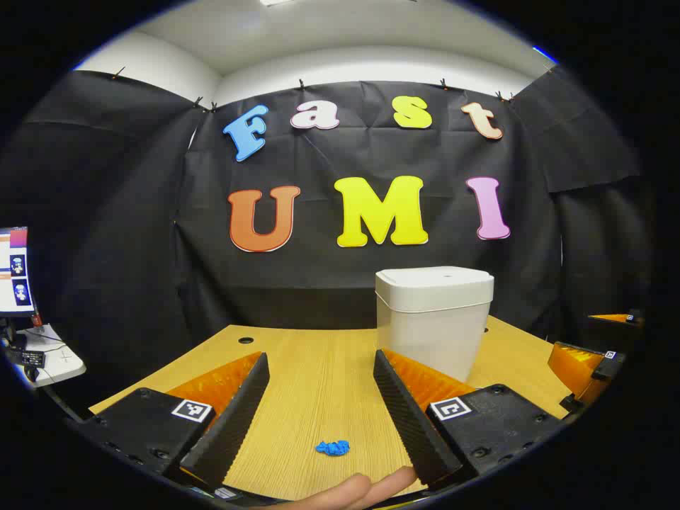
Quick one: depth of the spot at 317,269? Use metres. 0.870 m
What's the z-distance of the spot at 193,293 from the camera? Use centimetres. 82.5 cm
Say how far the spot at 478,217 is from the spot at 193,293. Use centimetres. 128.2 cm
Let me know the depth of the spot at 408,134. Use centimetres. 91.2 cm
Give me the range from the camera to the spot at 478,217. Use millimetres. 821 mm
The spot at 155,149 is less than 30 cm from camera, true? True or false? false
